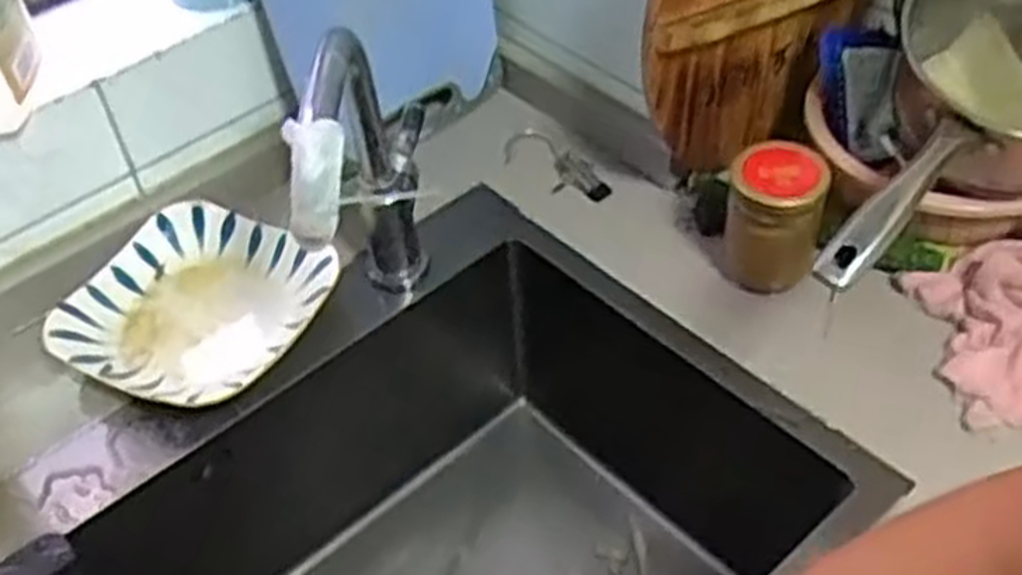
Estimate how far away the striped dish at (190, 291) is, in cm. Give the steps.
Edges: (42, 339), (337, 253)
True size: about 24.3 cm
Apparent size = sqrt((337 - 42)^2 + (339 - 253)^2) = 307 px
Focal length: about 1050 px
Depth = focal length * true size / apparent size = 1050 * 24.3 / 307 = 83.1 cm
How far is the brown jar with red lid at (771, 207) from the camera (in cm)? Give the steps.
Edges: (784, 140), (765, 293)
True size: about 11.9 cm
Apparent size = sqrt((784 - 765)^2 + (293 - 140)^2) = 154 px
Depth = focal length * true size / apparent size = 1050 * 11.9 / 154 = 81.1 cm
